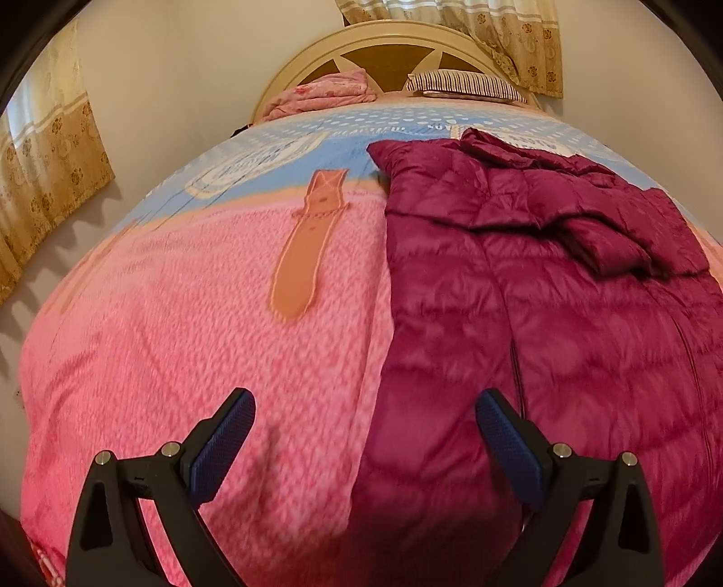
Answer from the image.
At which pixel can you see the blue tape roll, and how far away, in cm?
blue tape roll not visible

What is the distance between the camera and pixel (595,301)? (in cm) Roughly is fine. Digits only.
13

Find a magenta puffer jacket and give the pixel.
(520,280)

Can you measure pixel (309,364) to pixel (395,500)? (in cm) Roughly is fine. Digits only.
9

